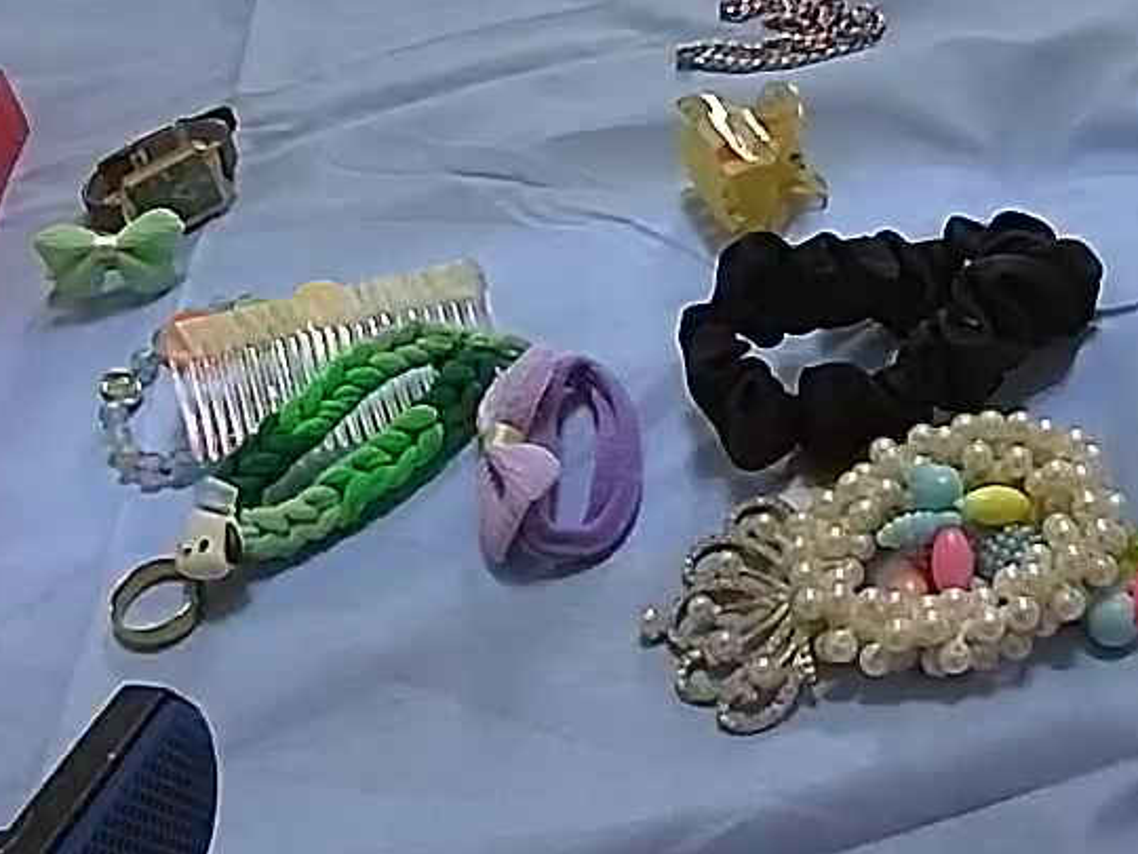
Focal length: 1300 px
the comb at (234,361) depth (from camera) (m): 0.306
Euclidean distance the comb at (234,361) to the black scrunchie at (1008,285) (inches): 7.3
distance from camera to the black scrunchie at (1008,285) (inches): 10.1
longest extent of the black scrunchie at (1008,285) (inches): 3.2
